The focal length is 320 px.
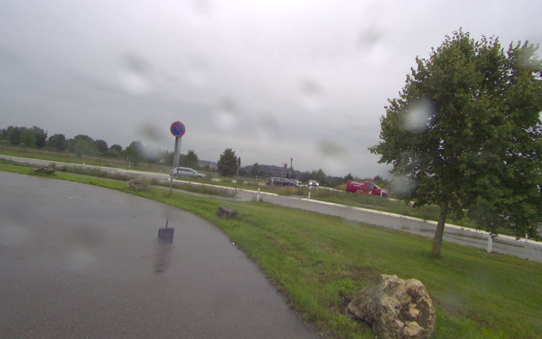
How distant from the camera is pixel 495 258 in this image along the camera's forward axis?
10946mm

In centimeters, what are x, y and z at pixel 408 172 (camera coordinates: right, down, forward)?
(369, 9, 846)

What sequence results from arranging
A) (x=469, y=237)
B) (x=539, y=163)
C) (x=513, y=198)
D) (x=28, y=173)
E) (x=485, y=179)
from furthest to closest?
(x=469, y=237) > (x=28, y=173) > (x=539, y=163) > (x=485, y=179) > (x=513, y=198)

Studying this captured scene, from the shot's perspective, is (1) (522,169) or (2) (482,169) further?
(1) (522,169)

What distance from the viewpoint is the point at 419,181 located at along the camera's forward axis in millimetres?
8482

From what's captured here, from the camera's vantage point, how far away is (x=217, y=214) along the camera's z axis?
8979 mm

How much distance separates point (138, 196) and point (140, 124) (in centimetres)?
257

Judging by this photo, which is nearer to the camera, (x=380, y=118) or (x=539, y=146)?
(x=539, y=146)

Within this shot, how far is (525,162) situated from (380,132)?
3.57 m

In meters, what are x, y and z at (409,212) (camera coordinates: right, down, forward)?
(10.03, 2.98, 22.83)

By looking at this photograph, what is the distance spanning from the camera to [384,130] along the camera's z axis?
872 cm

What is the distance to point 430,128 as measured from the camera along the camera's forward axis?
8009mm

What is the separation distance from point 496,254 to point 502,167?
6.58 meters

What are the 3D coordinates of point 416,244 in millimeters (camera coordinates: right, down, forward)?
(5270, 2614, 11431)

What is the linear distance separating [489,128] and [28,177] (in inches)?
662

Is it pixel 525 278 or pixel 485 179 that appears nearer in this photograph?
pixel 485 179

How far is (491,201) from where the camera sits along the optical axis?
660 cm

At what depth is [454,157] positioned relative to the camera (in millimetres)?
7763

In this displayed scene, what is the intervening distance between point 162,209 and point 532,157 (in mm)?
9387

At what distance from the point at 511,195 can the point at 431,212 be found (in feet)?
66.1

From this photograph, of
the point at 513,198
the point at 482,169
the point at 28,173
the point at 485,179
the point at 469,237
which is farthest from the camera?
the point at 469,237

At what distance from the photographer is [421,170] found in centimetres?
843

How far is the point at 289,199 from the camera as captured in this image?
28.7 m
